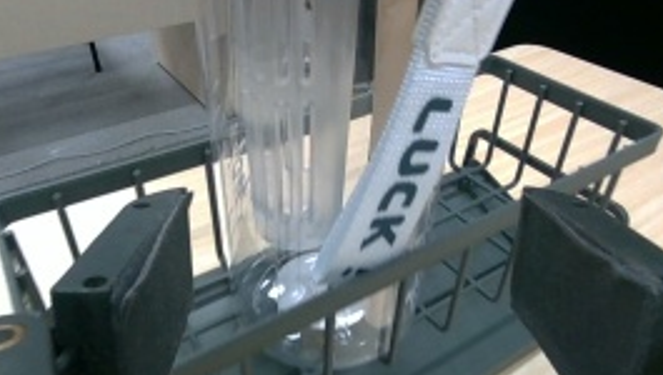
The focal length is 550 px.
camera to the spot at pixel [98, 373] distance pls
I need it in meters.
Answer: Approx. 0.067 m.
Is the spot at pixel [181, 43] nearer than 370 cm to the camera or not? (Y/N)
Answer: Y.
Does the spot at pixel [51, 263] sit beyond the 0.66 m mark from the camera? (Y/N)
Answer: N.
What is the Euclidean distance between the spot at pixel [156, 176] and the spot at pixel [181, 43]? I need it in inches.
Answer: Approx. 69.7 in.
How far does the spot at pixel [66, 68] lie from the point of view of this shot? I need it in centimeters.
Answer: Approx. 200.7 cm.
